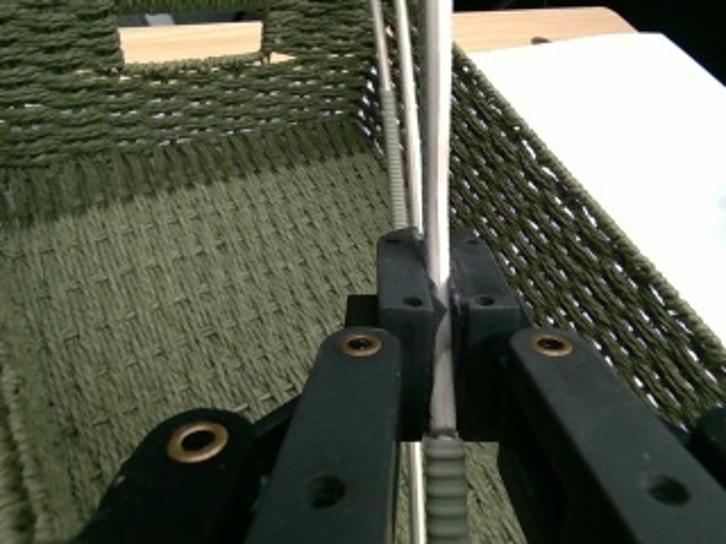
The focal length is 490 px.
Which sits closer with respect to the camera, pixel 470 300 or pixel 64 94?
pixel 470 300

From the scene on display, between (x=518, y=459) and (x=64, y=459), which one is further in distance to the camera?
(x=64, y=459)

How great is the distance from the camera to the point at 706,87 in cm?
67.2

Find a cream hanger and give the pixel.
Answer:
(436, 137)

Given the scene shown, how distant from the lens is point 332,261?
12.70 inches

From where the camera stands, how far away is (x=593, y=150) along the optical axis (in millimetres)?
493

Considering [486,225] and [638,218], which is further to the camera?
[638,218]

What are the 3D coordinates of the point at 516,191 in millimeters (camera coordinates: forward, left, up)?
(280, -89, 47)

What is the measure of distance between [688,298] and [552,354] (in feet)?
1.382

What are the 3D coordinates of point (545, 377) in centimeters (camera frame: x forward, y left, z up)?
(6.8, -2.6, -1.5)

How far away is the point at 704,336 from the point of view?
212mm

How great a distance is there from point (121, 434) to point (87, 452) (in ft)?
0.048

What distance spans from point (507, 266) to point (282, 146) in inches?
7.33

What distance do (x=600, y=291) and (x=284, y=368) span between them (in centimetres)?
17.5

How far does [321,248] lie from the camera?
0.326 m

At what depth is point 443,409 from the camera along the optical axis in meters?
0.088

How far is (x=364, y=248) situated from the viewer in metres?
0.336

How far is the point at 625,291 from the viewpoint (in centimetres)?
23.9
